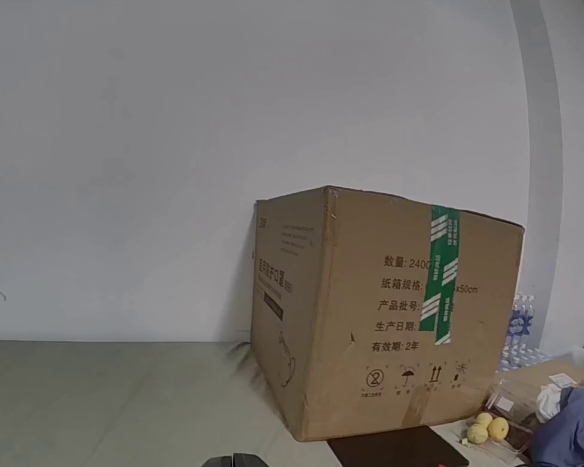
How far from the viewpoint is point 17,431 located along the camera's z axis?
44.2 centimetres

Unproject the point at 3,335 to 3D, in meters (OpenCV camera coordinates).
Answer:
(-1.053, 0.319, 0.896)

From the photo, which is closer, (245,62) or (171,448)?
(171,448)

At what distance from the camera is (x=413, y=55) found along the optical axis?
4.375 ft

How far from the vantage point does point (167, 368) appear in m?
0.861

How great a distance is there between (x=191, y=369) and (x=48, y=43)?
1.256 meters

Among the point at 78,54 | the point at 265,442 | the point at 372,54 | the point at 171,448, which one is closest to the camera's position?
the point at 171,448

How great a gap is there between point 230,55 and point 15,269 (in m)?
1.072

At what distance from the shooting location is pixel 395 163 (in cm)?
133.3

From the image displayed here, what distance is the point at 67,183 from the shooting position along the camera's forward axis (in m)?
0.975

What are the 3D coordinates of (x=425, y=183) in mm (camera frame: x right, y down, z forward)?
(561, -228, 1383)

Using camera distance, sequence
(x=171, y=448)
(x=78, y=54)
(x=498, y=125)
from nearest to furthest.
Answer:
(x=171, y=448) < (x=78, y=54) < (x=498, y=125)

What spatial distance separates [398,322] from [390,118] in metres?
0.948

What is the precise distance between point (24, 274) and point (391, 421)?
1226mm

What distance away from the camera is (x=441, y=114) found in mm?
1391

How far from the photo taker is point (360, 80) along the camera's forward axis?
4.155 ft

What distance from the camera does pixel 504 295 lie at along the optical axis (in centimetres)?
72.8

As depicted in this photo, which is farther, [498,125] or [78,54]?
[498,125]

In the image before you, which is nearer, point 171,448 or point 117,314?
point 171,448

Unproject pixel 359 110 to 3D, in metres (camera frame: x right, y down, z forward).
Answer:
(0.264, -0.477, 1.272)

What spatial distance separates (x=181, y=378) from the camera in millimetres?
812

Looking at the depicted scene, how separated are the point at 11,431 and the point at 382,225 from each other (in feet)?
2.776

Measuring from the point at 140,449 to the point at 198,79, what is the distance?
1116 mm
